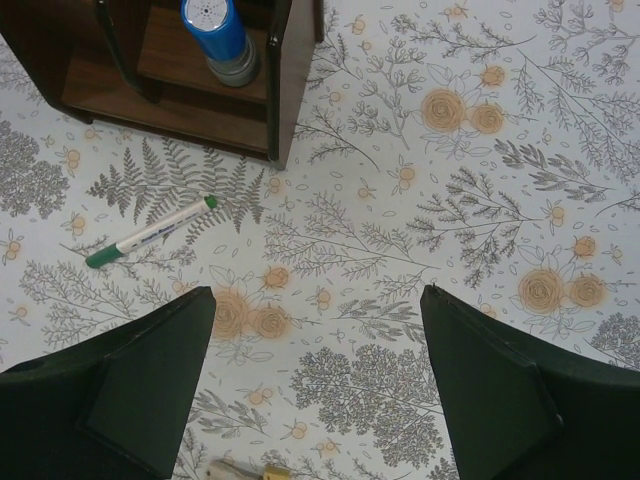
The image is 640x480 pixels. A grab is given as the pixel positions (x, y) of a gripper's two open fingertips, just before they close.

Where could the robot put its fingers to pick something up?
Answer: [[145, 215], [162, 249]]

